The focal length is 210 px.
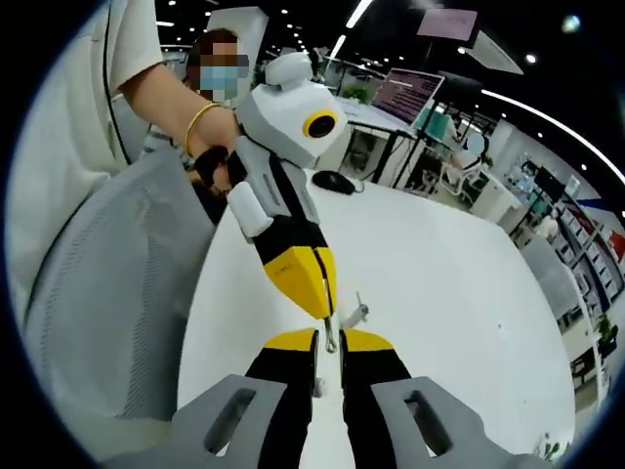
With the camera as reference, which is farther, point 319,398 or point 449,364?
point 449,364

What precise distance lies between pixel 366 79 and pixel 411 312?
5494 millimetres

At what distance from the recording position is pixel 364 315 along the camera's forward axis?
207mm

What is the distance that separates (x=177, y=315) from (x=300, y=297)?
229mm

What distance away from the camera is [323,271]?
13.8 cm

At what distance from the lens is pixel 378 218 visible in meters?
0.465

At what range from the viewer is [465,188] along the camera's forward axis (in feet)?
9.897

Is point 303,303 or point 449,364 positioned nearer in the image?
point 303,303

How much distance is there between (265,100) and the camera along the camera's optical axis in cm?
11.3

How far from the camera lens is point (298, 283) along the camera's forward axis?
0.117 metres

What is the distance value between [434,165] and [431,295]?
7.545 feet

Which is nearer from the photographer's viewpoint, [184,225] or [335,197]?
[184,225]

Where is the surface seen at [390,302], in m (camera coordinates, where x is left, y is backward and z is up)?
(-0.106, -0.302, -0.100)

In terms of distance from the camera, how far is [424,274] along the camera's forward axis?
370mm

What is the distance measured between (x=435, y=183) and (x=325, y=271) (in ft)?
8.352

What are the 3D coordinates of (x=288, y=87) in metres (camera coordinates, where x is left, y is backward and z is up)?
(0.023, -0.112, 0.102)

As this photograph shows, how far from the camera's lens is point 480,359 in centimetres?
24.5
